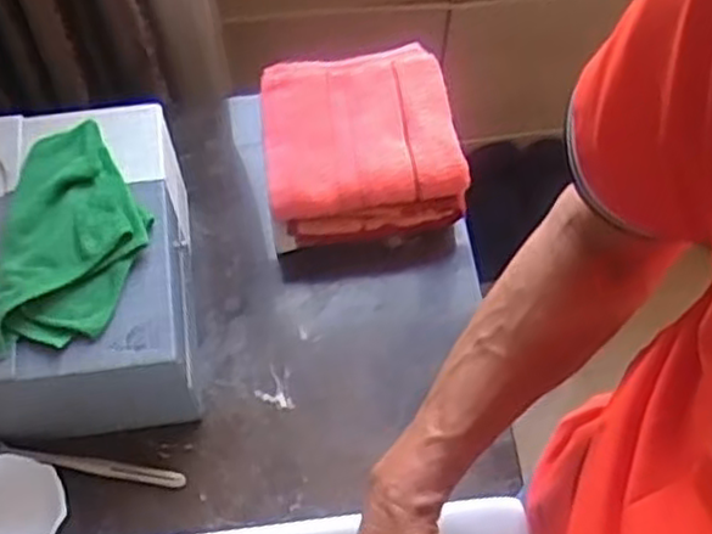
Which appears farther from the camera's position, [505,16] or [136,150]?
[505,16]

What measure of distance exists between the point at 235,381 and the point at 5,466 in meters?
0.208

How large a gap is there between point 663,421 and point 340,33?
33.64 inches

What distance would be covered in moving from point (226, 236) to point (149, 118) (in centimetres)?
14.9

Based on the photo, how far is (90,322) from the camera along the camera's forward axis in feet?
2.137

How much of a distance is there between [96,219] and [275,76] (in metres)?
0.248

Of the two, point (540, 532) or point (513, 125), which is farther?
point (513, 125)

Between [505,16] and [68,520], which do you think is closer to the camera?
[68,520]

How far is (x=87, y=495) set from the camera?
0.699m

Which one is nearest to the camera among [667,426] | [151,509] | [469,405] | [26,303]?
[667,426]

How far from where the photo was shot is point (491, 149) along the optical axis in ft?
4.441

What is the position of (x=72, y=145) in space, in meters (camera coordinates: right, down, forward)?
(-0.232, -0.098, 0.706)

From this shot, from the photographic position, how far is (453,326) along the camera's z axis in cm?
80.1

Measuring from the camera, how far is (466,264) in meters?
0.849

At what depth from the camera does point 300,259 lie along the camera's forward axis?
833 millimetres

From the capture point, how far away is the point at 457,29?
1.167 metres

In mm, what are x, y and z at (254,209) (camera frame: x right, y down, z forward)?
(-104, -57, 881)

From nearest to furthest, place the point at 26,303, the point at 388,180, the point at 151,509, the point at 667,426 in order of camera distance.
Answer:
1. the point at 667,426
2. the point at 26,303
3. the point at 151,509
4. the point at 388,180

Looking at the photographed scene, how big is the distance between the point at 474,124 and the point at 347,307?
596mm

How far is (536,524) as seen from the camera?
544mm

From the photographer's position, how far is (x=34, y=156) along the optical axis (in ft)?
2.323

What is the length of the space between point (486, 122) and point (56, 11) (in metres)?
0.670

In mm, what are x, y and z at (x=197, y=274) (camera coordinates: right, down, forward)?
(-152, 8, 816)
